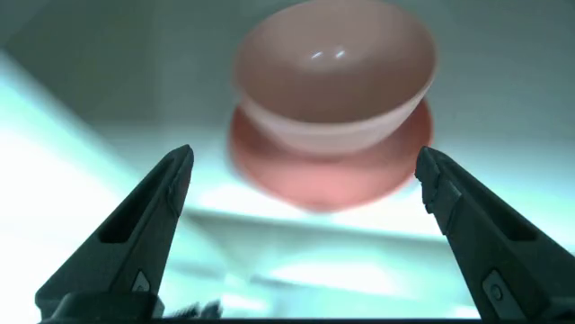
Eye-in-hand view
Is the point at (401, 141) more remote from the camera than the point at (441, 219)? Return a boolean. true
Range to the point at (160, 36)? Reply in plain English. About 36.1 cm from the camera.
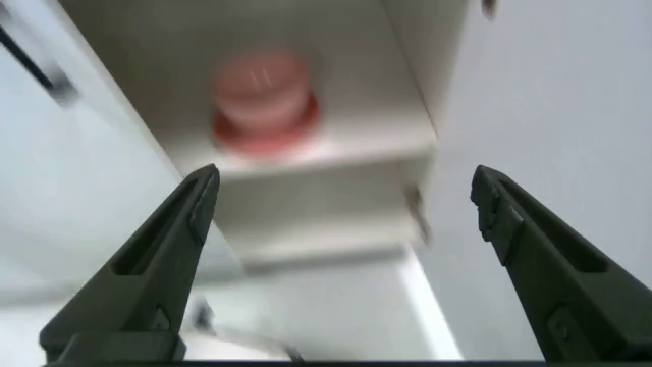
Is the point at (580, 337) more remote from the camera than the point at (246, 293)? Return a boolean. false
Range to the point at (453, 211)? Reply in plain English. About 44.7 cm from the camera.
